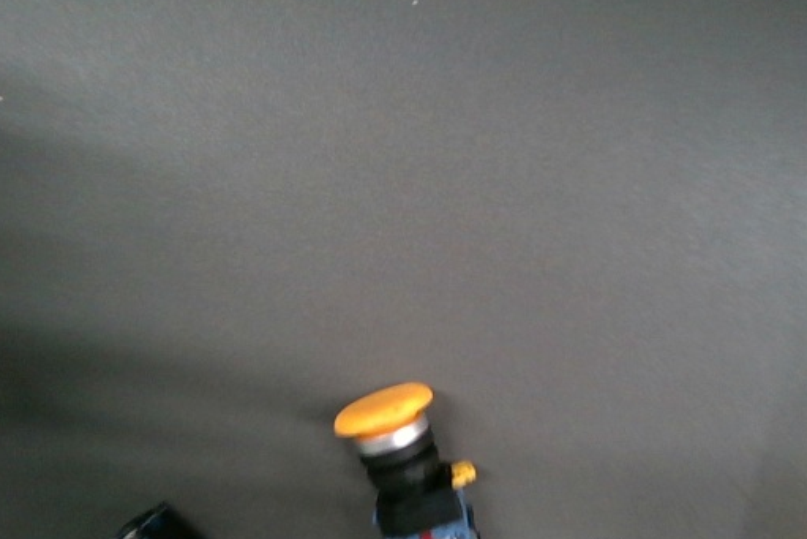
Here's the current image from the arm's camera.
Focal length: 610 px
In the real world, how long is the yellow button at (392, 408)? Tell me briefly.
End to end, the yellow button at (392, 408) spans about 39 mm.
